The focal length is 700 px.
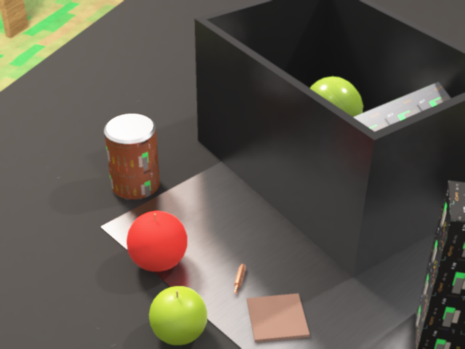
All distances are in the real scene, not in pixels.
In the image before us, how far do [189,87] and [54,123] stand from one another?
26.1cm

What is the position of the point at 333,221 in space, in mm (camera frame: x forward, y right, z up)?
(920, 132, -61)

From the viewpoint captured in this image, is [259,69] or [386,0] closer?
[259,69]

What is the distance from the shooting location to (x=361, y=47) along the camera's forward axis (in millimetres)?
1130

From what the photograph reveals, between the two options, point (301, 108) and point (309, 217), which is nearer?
point (301, 108)

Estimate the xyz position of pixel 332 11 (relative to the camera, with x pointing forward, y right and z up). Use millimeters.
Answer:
(1158, 164, 268)

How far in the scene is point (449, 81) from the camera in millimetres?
1001

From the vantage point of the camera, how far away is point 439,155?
89.7 centimetres

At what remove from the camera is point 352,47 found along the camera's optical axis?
1.149 m

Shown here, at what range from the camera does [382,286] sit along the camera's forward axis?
917mm

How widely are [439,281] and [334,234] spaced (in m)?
0.199

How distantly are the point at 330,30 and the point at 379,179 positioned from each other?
0.416 m

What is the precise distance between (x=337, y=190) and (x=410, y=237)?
0.152 m

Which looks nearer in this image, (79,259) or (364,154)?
(364,154)

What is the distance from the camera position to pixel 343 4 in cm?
113.1

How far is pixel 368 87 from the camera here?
3.775 feet

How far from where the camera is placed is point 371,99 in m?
1.153
